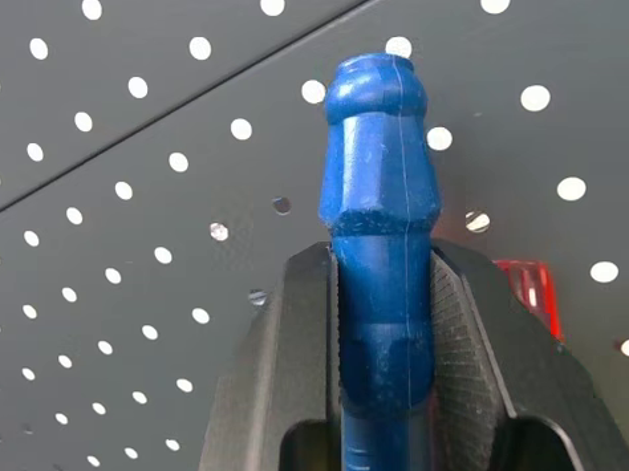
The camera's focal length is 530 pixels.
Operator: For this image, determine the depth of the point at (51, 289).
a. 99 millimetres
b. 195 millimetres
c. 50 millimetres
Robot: b.
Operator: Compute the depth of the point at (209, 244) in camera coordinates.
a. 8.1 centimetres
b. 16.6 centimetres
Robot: b.
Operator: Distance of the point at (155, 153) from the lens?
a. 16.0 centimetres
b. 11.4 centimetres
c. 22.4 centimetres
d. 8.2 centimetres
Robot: a.
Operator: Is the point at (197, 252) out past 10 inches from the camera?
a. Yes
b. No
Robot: b.
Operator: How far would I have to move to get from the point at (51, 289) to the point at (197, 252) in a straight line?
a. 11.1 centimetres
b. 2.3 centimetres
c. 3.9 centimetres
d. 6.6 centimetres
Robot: d.
